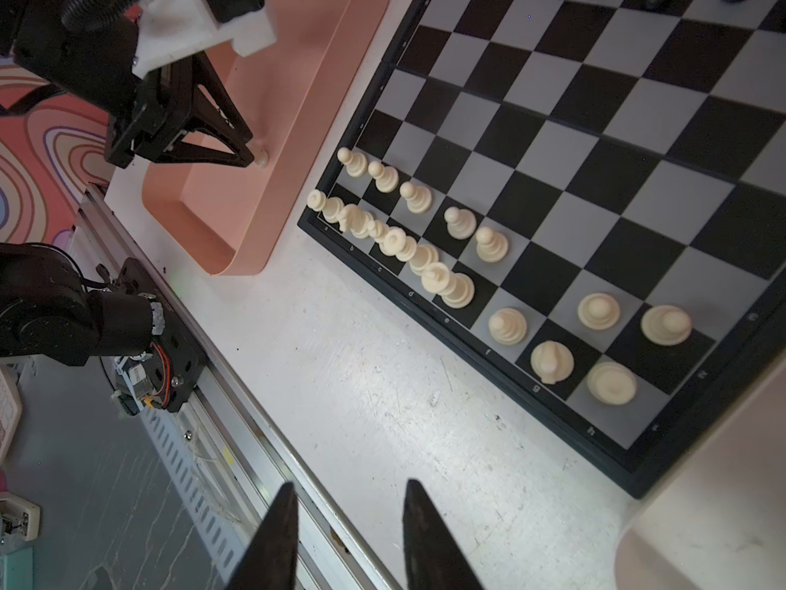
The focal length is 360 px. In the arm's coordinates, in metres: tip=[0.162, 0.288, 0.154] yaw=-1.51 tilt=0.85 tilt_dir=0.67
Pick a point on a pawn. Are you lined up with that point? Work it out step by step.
Pawn: at (461, 222)
Where the gripper would land if lowered vertically: (474, 427)
Offset right in the image ≈ 0.009 m (measured in the arm's xy plane; from this camera angle, the point appears left of the landing spot)
Offset up in the image ≈ 0.106 m
Image right, in the arm's axes = (cos(yaw), sin(yaw)) = (cos(-1.51), sin(-1.51)) = (0.061, -0.998)
Image up, in the arm's axes = (-sin(yaw), cos(yaw)) = (0.998, 0.061)
Move = offset right · image right + offset up · image up = 0.009 · (0.061, -0.998) + 0.106 · (0.998, 0.061) = (0.106, -0.003) m
New position = tip + move = (0.162, 0.288) + (0.106, -0.003) = (0.268, 0.285) m
Distance to move = √(0.106² + (-0.003)²) = 0.106 m
Lined up (within 0.02 m)? 0.106 ≥ 0.02, so no
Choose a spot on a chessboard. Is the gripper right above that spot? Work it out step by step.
Chessboard: at (659, 144)
Where the gripper would land if lowered vertically: (474, 427)
Offset right in the image ≈ 0.098 m
Offset up in the image ≈ 0.124 m
Image right, in the arm's axes = (cos(yaw), sin(yaw)) = (cos(-1.51), sin(-1.51)) = (0.061, -0.998)
Image up, in the arm's axes = (-sin(yaw), cos(yaw)) = (0.998, 0.061)
Move = offset right · image right + offset up · image up = 0.098 · (0.061, -0.998) + 0.124 · (0.998, 0.061) = (0.130, -0.090) m
New position = tip + move = (0.162, 0.288) + (0.130, -0.090) = (0.292, 0.198) m
Distance to move = √(0.130² + (-0.090)²) = 0.158 m
Lined up (within 0.02 m)? 0.158 ≥ 0.02, so no
